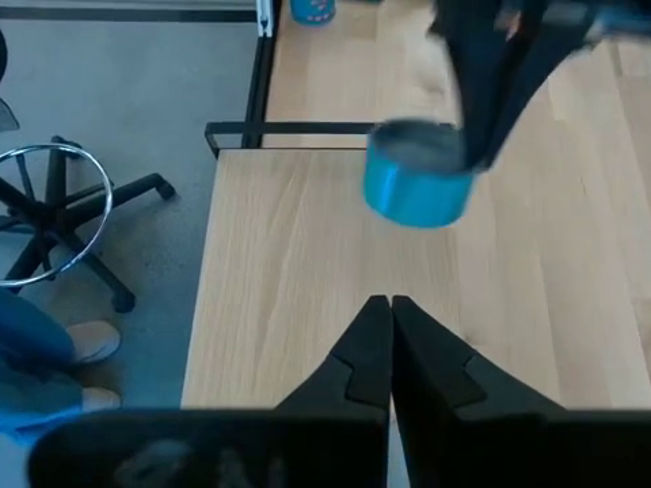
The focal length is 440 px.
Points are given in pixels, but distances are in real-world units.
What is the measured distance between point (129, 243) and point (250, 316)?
1236mm

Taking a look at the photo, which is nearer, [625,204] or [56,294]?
[625,204]

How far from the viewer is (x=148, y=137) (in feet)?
5.213

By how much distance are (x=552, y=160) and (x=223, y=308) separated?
440mm

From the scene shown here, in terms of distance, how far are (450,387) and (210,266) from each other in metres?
0.296

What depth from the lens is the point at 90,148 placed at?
158.1 centimetres

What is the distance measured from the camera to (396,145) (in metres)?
0.236

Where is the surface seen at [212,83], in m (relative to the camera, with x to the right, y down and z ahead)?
(-0.423, -0.604, 1.678)

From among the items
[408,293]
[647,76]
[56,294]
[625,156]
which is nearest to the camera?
[408,293]

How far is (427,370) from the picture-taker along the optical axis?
0.078 m

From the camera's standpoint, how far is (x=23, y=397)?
2.991 ft

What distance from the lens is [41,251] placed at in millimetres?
1334

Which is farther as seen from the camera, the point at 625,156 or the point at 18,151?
the point at 18,151

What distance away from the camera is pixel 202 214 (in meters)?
1.451

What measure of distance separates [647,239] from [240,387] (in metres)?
0.478

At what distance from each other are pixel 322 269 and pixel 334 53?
0.405 m

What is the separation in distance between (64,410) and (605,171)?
3.769 feet

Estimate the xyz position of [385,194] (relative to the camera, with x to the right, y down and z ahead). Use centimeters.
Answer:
(3.2, -2.6, 22.9)

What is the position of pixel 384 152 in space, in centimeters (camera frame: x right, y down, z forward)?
(3.1, -4.8, 23.1)

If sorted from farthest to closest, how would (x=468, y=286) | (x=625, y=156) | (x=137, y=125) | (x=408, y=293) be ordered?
(x=137, y=125) > (x=625, y=156) > (x=468, y=286) > (x=408, y=293)

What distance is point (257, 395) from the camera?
30.3 centimetres

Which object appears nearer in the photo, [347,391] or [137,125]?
[347,391]

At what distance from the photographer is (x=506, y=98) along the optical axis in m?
0.212
